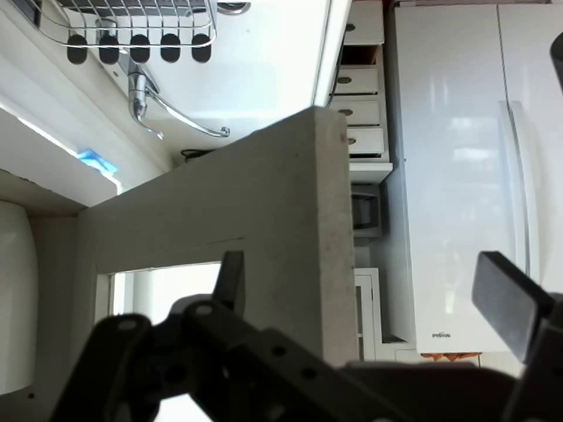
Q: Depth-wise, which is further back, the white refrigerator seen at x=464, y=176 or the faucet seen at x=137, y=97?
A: The white refrigerator
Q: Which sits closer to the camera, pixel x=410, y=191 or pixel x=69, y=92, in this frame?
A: Pixel x=69, y=92
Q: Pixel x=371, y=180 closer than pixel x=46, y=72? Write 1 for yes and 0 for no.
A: 0
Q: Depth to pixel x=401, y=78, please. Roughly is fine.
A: 1.7 m
